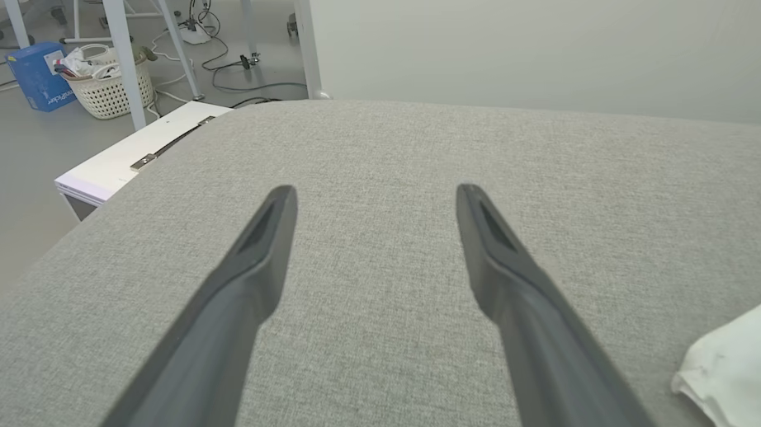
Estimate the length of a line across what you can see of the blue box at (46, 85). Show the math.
Actual span ≈ 21.5 cm
Edges: (32, 44), (55, 109)
Span in pixels = √((55 − 32)² + (109 − 44)²) = 69 px
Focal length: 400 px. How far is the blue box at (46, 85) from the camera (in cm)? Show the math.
Distance from the camera = focal length × actual span ÷ span in pixels = 400 × 21.5 ÷ 69 = 124.6 cm
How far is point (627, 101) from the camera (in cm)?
56.0
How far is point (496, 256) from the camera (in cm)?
7.9
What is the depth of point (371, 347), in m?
0.194
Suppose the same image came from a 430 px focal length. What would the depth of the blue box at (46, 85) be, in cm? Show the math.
Distance from the camera = focal length × actual span ÷ span in pixels = 430 × 21.5 ÷ 69 = 134.0 cm
